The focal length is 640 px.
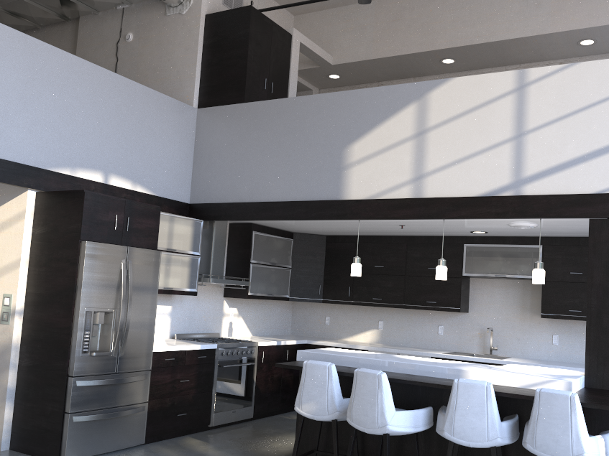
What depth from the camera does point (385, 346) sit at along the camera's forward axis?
309 inches

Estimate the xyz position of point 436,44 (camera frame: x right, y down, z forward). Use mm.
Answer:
(1644, -2297, 7976)

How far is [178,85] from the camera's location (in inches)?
296

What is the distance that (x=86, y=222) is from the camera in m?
5.28

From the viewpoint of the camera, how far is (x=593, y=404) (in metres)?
3.96

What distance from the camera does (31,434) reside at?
5238 millimetres

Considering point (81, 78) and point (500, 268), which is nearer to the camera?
point (81, 78)

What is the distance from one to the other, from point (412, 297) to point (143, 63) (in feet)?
14.3

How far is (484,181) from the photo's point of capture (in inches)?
217

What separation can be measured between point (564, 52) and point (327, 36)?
310 cm

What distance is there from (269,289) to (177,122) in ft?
7.69

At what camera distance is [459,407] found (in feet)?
13.9

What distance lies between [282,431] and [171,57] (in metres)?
4.49

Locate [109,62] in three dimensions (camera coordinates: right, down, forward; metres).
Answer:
(-2.46, -2.09, 8.21)

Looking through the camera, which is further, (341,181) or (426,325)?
(426,325)

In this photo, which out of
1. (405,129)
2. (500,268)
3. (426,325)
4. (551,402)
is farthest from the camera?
(426,325)

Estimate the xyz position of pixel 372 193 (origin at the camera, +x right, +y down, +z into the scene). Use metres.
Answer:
(0.64, -0.33, 6.06)

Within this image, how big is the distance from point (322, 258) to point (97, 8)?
4324 millimetres

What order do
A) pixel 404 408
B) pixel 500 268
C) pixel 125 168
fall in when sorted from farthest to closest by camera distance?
pixel 500 268
pixel 125 168
pixel 404 408

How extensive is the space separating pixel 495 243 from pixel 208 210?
3.32 meters

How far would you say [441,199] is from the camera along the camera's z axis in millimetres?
5658

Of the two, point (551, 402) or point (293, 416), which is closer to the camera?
point (551, 402)

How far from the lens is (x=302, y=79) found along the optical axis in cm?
938
